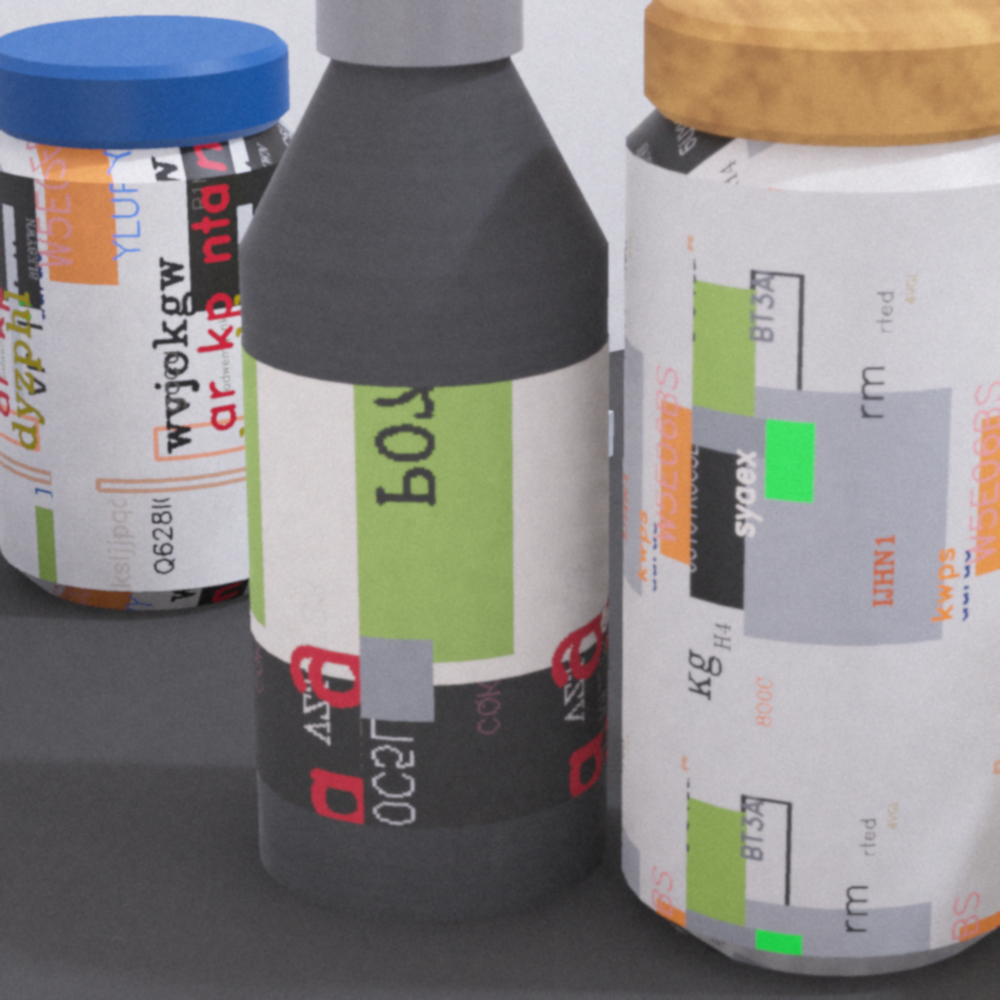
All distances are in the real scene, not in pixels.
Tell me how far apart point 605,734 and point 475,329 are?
0.075 meters

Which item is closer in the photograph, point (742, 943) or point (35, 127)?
point (742, 943)

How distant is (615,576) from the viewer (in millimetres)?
607

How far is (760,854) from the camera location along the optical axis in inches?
17.32

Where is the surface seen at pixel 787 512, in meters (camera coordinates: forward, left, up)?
(0.423, -0.039, -0.002)

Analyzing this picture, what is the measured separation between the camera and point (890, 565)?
0.423 metres

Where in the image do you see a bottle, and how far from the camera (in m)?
(427, 479), 0.445 m

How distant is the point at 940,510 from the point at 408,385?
76 mm

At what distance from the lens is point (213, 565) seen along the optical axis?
0.586m

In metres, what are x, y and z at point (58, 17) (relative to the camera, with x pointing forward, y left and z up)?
(0.651, 0.091, 0.100)

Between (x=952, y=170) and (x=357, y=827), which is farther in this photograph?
(x=357, y=827)

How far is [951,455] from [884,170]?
4.0 cm

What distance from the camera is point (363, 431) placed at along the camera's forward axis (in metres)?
0.444

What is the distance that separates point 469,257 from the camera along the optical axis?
0.438 m

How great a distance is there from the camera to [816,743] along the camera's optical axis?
432mm

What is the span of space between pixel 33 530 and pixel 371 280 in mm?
170

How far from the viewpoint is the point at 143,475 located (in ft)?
1.893

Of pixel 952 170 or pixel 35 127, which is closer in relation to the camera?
pixel 952 170
